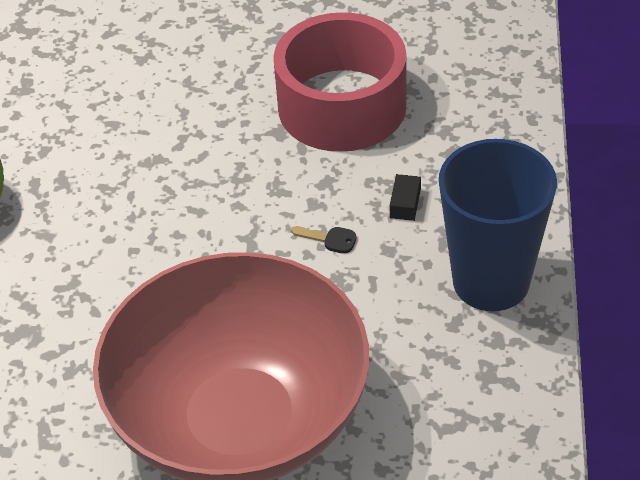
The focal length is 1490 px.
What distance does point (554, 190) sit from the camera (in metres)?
0.873

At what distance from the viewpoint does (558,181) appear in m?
1.006

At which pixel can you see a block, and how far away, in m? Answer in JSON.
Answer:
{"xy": [405, 197], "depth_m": 0.984}

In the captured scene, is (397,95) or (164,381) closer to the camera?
(164,381)

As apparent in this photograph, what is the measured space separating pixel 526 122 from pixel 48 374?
37.6 cm

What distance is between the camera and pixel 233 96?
3.532ft

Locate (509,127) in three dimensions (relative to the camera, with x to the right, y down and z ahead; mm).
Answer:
(133, -79, 1043)

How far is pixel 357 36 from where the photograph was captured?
106.3cm

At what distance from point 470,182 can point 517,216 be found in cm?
4.0

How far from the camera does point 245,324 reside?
3.003 feet

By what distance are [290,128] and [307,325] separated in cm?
19.1

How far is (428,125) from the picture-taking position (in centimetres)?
104.8

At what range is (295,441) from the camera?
0.869 meters

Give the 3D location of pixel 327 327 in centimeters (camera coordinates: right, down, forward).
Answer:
(0.4, 5.3, 89.2)

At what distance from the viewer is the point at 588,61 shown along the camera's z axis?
2327 millimetres

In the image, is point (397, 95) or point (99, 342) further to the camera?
point (397, 95)

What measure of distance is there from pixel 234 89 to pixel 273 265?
225 mm

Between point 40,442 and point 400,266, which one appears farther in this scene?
point 400,266
